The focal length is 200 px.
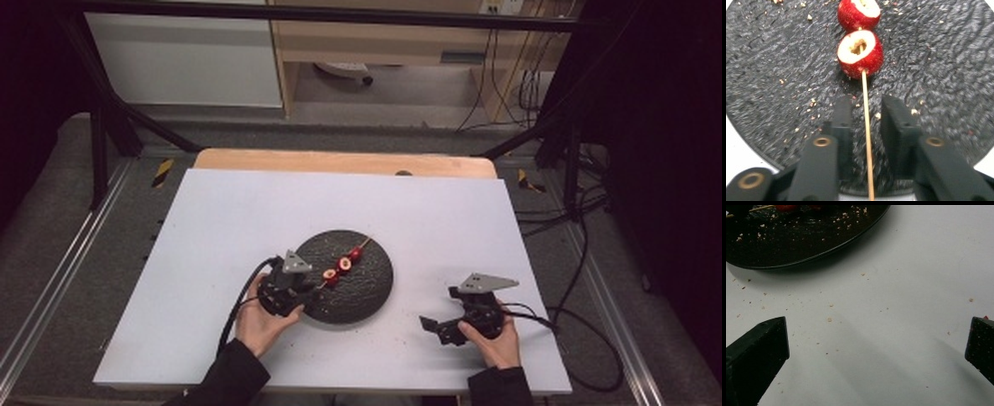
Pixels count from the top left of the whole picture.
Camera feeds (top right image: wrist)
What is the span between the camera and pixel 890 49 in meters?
0.155

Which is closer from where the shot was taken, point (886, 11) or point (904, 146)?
point (904, 146)

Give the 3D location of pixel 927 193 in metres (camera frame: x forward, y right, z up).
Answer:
(0.068, 0.023, -0.032)

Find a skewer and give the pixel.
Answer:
[868,141]

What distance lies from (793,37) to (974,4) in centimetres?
14.9

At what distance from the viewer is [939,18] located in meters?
0.167

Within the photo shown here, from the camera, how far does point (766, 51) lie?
134 mm

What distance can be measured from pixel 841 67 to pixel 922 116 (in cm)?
6.1

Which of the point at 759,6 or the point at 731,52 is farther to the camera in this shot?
the point at 759,6

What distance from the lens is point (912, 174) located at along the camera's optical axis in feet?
0.257

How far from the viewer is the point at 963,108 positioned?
133 millimetres

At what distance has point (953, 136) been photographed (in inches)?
4.82

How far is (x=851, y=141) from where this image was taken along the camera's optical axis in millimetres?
75

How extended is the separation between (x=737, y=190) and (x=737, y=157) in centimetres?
8.1

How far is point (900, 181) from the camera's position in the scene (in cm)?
10.4

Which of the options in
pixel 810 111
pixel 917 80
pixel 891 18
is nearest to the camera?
pixel 810 111

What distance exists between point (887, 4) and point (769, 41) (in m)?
0.104

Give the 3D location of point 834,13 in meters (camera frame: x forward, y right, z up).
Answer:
(0.161, -0.021, 0.072)
